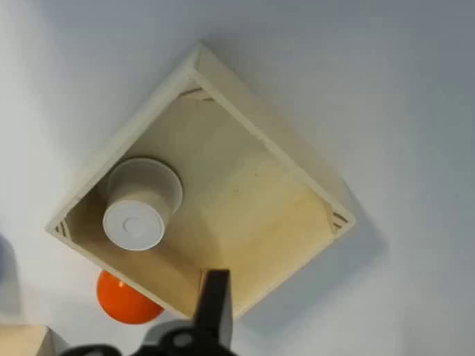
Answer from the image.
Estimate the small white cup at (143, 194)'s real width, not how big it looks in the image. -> Best guess: 44 mm.
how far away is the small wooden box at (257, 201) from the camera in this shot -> It's about 358 mm away.
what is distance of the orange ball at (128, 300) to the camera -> Around 349 mm.
